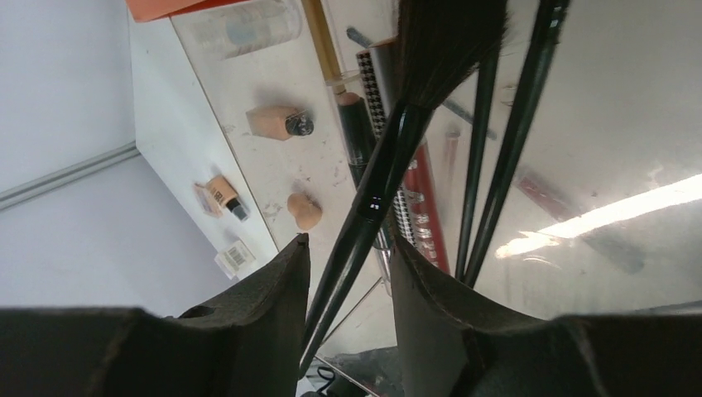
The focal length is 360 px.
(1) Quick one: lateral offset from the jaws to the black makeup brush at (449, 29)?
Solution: Estimate: 2.9 cm to the right.
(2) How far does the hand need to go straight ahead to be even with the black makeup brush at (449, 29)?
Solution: The black makeup brush at (449, 29) is 2.2 cm ahead.
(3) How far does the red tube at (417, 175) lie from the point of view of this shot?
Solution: Roughly 14.4 cm from the viewpoint.
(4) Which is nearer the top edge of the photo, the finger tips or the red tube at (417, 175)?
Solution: The red tube at (417, 175) is closer to the top edge than the finger tips.
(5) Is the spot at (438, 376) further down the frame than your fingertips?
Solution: Yes.
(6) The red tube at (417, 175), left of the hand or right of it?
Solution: For the red tube at (417, 175), it's right.
